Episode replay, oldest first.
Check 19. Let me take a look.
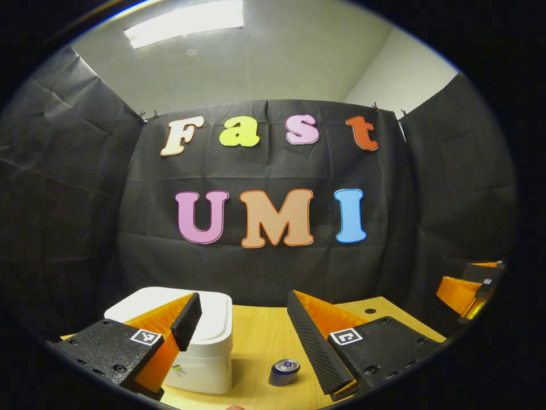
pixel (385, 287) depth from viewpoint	68.1 cm
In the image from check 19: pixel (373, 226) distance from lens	76.4 cm
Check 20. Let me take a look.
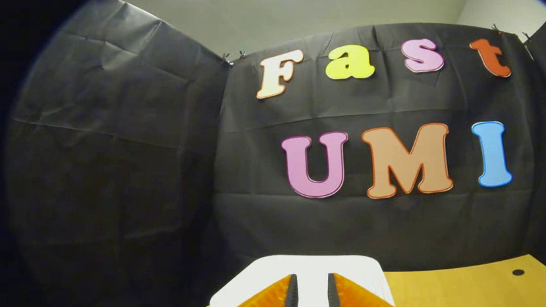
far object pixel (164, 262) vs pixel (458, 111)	Pixel (164, 262)
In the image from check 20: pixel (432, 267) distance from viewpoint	49.6 cm
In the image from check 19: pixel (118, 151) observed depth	73.0 cm
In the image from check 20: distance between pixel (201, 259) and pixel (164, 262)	24.4 cm
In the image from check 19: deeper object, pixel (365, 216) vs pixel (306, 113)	Pixel (306, 113)
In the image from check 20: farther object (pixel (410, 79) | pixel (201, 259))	Pixel (201, 259)
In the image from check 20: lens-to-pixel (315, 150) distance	85.0 cm
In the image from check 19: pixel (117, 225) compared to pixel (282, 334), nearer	Pixel (282, 334)
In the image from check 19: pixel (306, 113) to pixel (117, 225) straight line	136.0 cm
